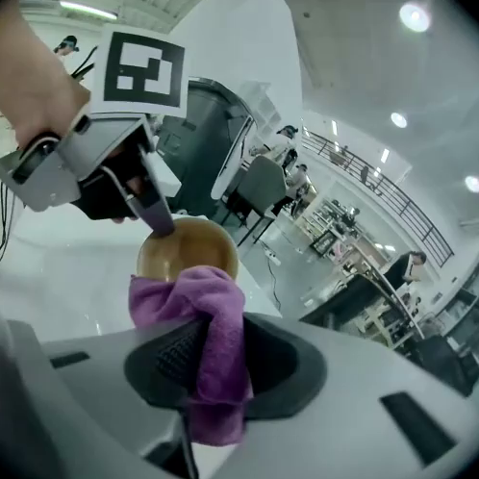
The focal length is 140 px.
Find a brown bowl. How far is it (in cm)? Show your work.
Position in the image: (198, 242)
Edge pixels: (140, 250), (235, 247)
Apparent size = sqrt((235 - 140)^2 + (250 - 247)^2) = 95 px
True size ≈ 11.3 cm
Distance = focal length * true size / apparent size = 140 * 11.3 / 95 = 16.7 cm
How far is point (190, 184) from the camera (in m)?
1.004
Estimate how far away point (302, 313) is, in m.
1.180
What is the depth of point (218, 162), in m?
1.022
